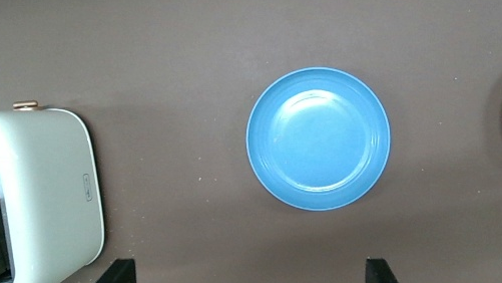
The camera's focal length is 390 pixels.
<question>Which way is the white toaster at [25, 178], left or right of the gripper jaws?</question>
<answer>Left</answer>
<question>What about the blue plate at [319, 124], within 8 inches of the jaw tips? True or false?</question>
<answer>False</answer>
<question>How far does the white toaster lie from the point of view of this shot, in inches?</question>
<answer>16.6 inches</answer>
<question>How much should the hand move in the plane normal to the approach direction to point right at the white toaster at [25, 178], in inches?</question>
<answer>10.4 inches left; 0.9 inches down</answer>
